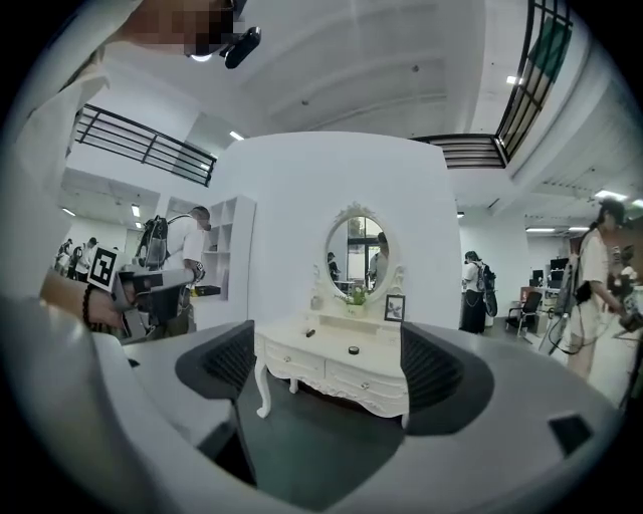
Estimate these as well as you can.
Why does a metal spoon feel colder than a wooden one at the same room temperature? Metal conducts heat away from your hand faster than wood does.
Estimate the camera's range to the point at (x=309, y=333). about 821 mm
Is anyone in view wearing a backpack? Yes, there are people wearing backpacks in the room.
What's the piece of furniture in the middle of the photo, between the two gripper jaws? a white vanity table
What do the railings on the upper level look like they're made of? dark painted metal
